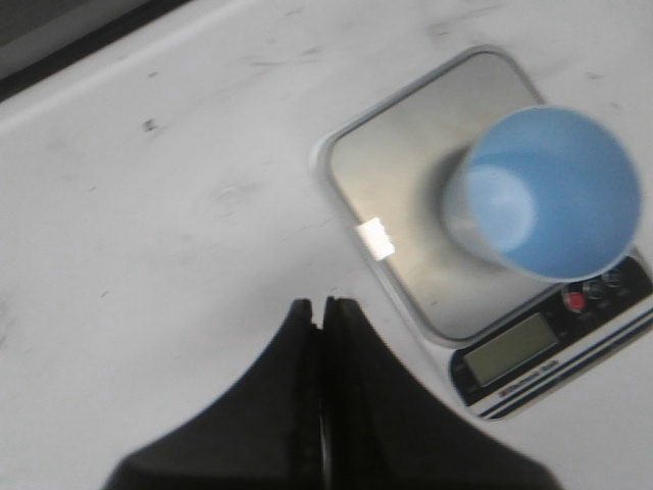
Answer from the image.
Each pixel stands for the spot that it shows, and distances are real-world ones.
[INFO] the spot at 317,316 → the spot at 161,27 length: 22.2 centimetres
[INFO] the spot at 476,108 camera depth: 30.2 centimetres
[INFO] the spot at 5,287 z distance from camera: 32.3 centimetres
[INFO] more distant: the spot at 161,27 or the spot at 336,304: the spot at 161,27
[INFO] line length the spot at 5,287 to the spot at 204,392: 14.4 centimetres
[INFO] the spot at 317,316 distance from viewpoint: 32.7 centimetres
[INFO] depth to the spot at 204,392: 31.9 centimetres
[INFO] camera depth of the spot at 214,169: 33.3 centimetres
